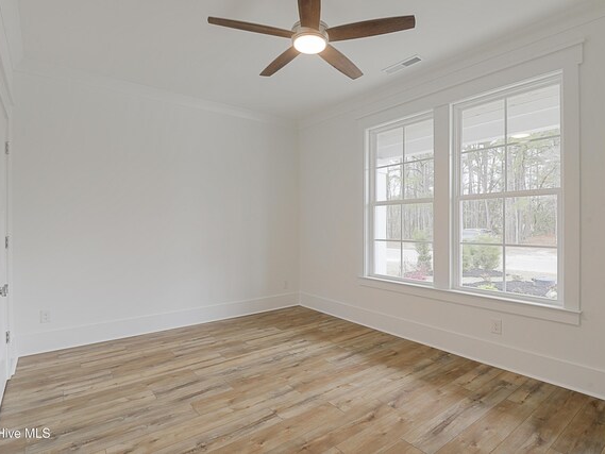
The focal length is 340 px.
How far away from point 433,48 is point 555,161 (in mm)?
1392

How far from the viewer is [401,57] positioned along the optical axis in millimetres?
3221

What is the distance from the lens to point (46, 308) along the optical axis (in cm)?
326

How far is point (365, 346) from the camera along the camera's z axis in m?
3.50

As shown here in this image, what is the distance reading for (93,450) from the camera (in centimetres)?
184

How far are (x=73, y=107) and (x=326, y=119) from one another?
2981mm

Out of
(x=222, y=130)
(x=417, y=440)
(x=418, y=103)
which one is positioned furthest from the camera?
(x=222, y=130)

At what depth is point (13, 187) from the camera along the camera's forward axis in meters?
3.08

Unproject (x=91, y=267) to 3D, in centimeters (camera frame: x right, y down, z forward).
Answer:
(-221, 42, 351)

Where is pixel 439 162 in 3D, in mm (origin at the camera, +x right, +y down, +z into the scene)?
(1371, -650, 3449)

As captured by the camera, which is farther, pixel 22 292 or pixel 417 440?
pixel 22 292

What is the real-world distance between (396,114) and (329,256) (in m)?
2.02

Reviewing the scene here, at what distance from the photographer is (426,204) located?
366 cm

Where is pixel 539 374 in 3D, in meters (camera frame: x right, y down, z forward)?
(1.88, 1.17, 2.75)

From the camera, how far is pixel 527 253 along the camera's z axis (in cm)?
294

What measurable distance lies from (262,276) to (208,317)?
918 millimetres

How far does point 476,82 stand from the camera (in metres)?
3.16

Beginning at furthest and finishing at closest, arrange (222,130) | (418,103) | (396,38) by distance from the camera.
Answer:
(222,130) → (418,103) → (396,38)

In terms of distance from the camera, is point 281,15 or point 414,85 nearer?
point 281,15

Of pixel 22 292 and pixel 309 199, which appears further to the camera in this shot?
pixel 309 199

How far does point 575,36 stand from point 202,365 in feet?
13.0

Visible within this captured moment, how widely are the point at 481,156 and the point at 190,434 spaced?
10.6ft

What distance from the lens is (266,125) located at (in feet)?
15.9
